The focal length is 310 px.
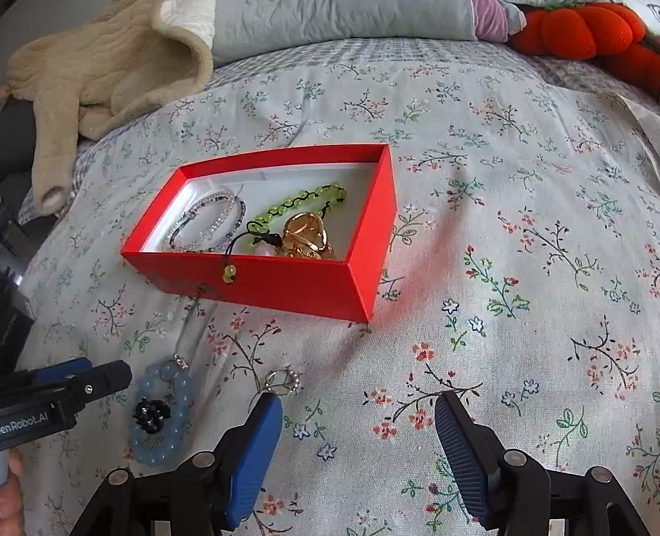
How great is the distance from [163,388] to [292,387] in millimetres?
99

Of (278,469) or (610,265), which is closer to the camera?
(278,469)

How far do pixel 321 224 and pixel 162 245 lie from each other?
14.0cm

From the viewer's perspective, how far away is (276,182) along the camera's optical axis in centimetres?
21.3

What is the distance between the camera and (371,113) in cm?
34.3

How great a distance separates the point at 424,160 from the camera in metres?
0.253

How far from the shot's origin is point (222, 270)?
0.549 ft

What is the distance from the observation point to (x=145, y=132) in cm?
46.4

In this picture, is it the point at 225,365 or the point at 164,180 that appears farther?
the point at 164,180

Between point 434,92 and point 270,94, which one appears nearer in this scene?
point 434,92

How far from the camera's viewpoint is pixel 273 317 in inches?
7.47

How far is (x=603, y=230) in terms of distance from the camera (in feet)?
0.569

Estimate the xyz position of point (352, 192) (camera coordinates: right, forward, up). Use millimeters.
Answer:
(13, 181, 45)

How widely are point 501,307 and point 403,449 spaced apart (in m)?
0.098

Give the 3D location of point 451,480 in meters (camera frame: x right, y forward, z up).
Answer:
(0.055, 0.113, -0.097)

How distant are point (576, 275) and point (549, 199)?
0.073 meters

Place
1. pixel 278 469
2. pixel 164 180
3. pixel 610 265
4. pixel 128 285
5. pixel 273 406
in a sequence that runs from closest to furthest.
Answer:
pixel 273 406 → pixel 278 469 → pixel 610 265 → pixel 128 285 → pixel 164 180

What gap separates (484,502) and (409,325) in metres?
0.113

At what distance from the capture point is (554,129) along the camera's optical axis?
269mm

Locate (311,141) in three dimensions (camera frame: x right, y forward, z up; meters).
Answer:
(-0.022, 0.323, 0.139)

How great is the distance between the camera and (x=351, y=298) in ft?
0.509

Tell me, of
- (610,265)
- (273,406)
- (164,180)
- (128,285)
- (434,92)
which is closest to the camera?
(273,406)

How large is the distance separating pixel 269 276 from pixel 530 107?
357mm
